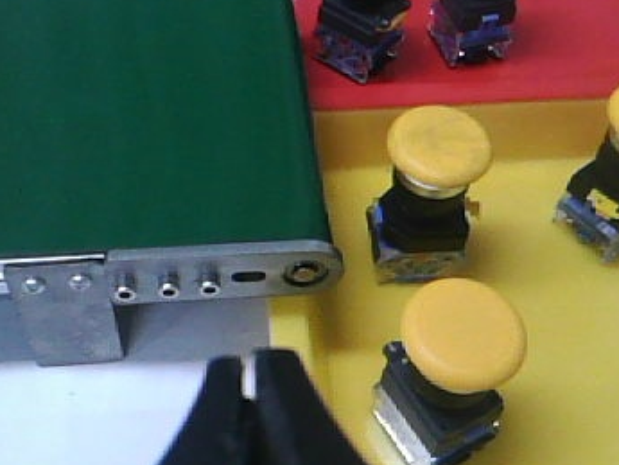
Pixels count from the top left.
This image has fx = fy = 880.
- Which has the larger depth value, pixel <331, 333> or pixel <101, 300>?
= pixel <331, 333>
- Which has the larger depth value, pixel <352, 153> or pixel <81, 171>?
= pixel <352, 153>
- Which has the larger depth value, pixel <594, 26> or pixel <433, 97>?
= pixel <594, 26>
- Need depth of pixel <501, 286> from the camera. Use inches. Just the number.
= 14.8
